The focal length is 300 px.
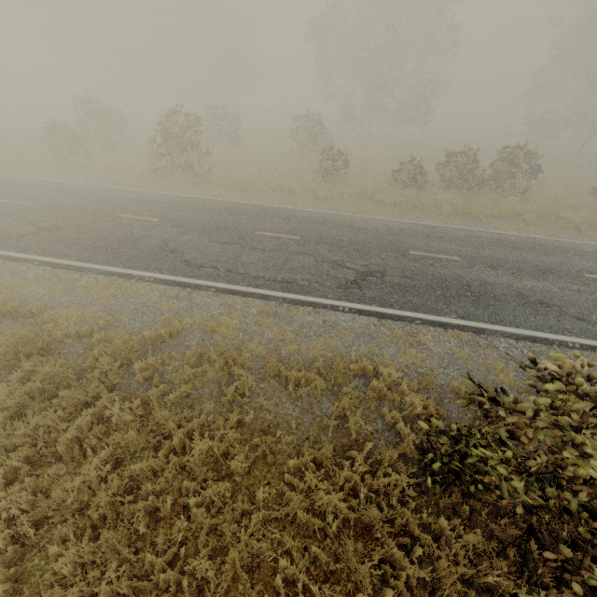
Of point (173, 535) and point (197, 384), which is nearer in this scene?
point (173, 535)

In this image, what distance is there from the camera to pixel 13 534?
4129mm

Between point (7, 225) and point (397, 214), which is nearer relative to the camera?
point (7, 225)

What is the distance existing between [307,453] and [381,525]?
1.47 metres

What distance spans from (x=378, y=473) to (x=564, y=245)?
43.7 ft

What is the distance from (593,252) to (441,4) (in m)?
27.6

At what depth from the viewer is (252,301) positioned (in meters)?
8.42

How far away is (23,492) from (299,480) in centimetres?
399

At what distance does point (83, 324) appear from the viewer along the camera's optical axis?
738 centimetres

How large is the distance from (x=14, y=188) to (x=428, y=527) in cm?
2029

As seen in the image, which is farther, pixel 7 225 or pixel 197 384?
pixel 7 225

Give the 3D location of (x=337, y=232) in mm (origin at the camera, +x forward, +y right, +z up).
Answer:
(12055, 1563, 2656)

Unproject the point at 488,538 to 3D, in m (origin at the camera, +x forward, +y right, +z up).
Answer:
(4.42, 2.81, -3.56)

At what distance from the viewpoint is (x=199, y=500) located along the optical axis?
448 cm

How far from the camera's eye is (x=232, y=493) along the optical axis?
15.5 ft

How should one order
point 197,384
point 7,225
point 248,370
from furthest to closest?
point 7,225, point 248,370, point 197,384

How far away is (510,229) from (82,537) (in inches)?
701

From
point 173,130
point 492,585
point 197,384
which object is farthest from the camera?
point 173,130

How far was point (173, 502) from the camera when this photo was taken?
459 centimetres

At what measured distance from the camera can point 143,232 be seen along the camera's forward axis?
1111cm

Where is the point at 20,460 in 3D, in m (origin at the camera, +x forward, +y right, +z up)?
(4.79, -4.46, -2.60)

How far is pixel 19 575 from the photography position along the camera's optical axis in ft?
12.6
